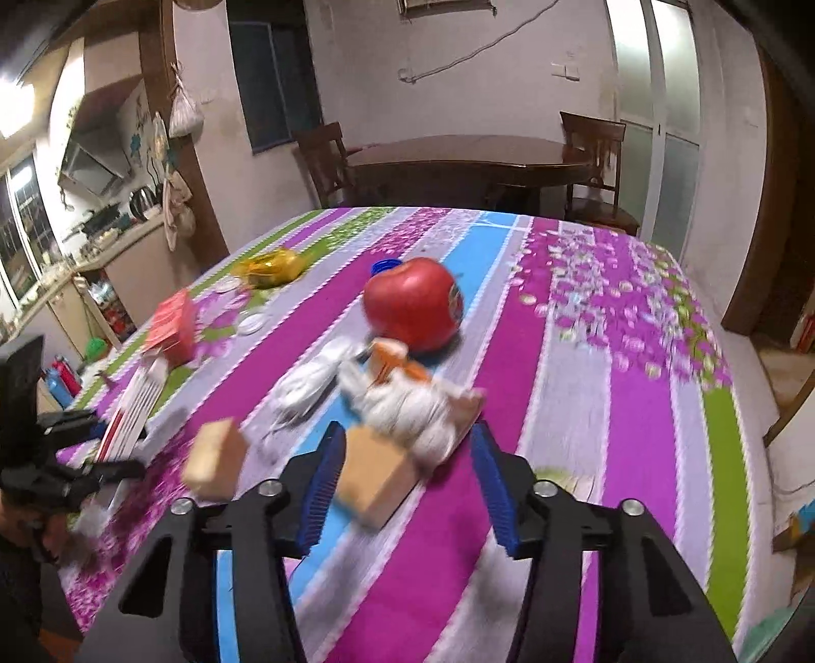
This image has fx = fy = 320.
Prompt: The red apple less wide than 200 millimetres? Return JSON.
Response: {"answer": true}

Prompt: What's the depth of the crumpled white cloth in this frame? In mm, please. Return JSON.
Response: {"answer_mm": 151}

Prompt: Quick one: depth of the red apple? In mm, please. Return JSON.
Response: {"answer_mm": 207}

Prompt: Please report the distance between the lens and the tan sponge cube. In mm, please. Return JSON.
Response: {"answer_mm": 139}

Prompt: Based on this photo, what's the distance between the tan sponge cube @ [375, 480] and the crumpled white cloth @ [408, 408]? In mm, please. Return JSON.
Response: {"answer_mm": 38}

